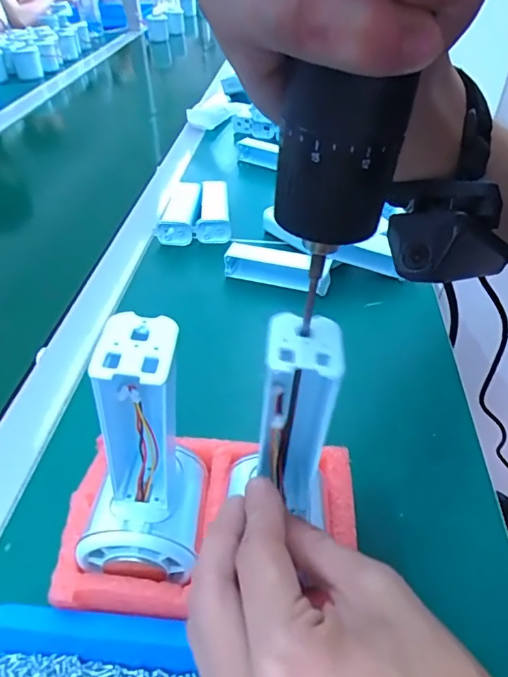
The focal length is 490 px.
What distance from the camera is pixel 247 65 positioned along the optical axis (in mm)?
125

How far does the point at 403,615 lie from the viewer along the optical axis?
0.502ft

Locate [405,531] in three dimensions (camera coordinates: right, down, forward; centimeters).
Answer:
(8.9, 11.4, 29.0)

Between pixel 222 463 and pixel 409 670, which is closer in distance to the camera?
pixel 409 670

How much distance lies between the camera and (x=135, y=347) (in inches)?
6.67

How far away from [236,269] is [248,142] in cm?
31.8

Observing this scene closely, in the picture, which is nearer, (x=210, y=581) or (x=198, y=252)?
(x=210, y=581)

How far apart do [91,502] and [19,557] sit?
3.74 inches

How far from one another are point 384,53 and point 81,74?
137.8 centimetres

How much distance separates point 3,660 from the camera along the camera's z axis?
23.1cm

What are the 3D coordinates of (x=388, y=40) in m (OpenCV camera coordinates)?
(0.027, -0.060, 0.099)

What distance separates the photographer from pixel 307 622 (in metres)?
0.139

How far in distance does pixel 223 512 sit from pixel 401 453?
164 mm

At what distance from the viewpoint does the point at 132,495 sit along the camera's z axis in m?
0.230

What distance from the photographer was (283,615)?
0.140m

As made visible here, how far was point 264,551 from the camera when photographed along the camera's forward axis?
0.529 ft

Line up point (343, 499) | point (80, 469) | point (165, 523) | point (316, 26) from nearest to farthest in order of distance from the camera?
1. point (316, 26)
2. point (165, 523)
3. point (343, 499)
4. point (80, 469)

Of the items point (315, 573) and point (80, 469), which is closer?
point (315, 573)

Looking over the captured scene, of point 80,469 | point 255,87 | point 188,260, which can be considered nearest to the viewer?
point 255,87

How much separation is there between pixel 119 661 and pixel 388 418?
201mm

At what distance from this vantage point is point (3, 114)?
39.71 inches

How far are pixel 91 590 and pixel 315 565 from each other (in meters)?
0.114

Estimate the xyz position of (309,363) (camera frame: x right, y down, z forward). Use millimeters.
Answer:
(19, 8, 167)
